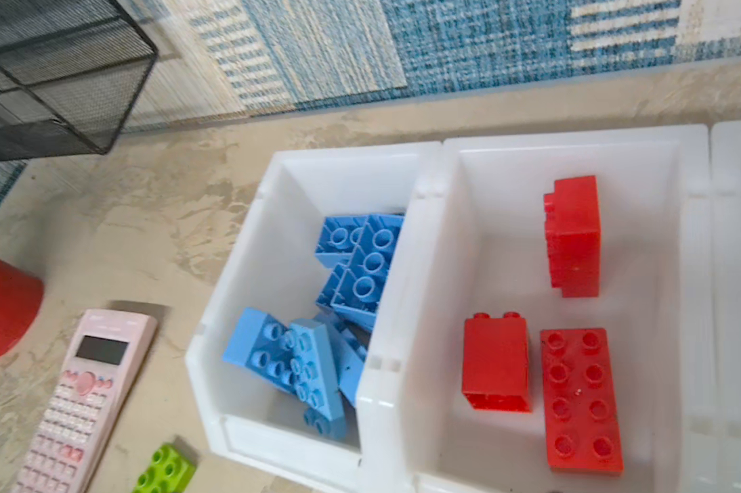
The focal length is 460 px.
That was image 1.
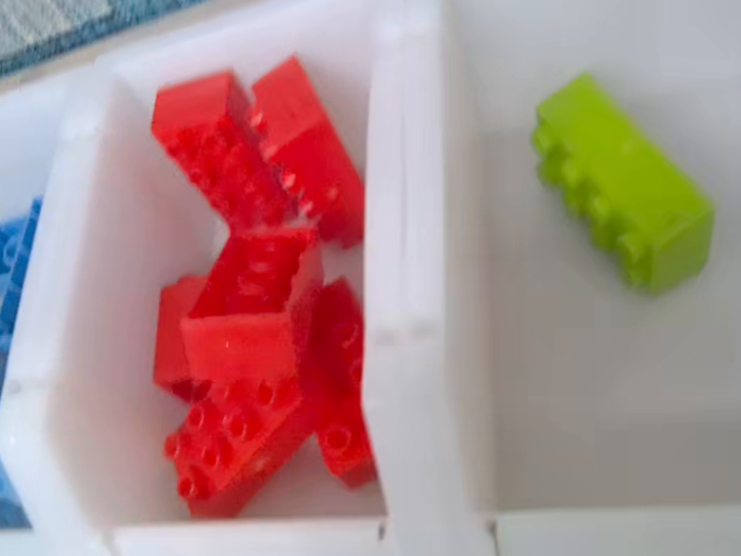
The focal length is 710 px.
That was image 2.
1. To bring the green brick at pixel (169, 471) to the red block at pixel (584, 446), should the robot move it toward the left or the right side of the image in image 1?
right
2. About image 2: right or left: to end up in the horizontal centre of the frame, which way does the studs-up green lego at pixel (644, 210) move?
left
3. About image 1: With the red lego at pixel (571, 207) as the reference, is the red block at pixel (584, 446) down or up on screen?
down
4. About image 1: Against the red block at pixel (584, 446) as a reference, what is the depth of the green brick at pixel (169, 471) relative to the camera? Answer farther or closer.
farther
